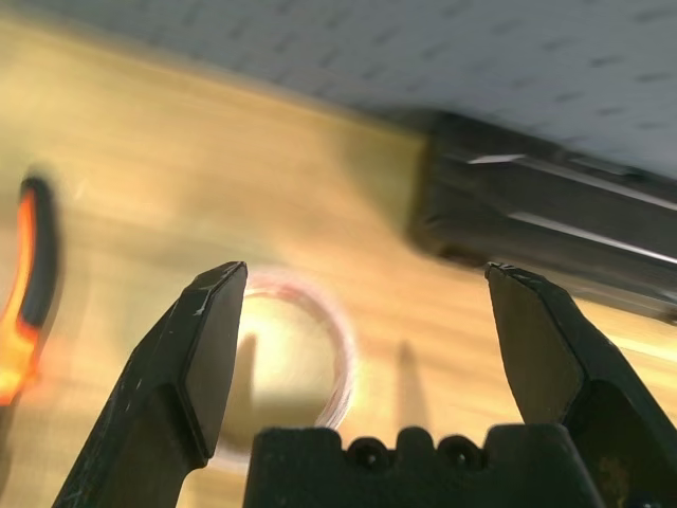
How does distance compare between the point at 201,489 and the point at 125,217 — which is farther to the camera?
the point at 125,217

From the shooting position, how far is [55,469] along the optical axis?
0.564ft

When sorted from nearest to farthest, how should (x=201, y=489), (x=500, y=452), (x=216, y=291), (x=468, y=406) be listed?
(x=500, y=452)
(x=216, y=291)
(x=201, y=489)
(x=468, y=406)

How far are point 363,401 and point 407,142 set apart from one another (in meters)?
0.15

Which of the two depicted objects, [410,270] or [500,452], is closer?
[500,452]

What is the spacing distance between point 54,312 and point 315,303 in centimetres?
12.3

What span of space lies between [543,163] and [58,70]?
0.28 m

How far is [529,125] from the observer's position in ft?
0.77

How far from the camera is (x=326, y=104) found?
253 millimetres

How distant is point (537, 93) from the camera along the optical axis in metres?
0.21

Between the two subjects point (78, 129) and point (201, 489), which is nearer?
point (201, 489)

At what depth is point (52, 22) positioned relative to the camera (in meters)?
0.24

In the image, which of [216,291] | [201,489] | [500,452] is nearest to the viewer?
[500,452]

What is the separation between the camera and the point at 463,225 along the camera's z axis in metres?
0.21

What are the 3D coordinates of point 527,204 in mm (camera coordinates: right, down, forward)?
(103, -25, 223)

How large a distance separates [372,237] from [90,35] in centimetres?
20.2

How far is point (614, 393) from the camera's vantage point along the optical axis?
0.242 ft

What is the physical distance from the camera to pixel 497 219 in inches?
8.56

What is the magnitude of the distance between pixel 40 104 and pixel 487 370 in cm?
28.1

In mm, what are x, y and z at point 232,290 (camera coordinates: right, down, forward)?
(-27, 10, 110)

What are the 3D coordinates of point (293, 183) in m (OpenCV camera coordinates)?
(-0.023, -0.038, 0.238)

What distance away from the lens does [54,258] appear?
0.630 ft

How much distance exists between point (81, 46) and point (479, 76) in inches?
8.93
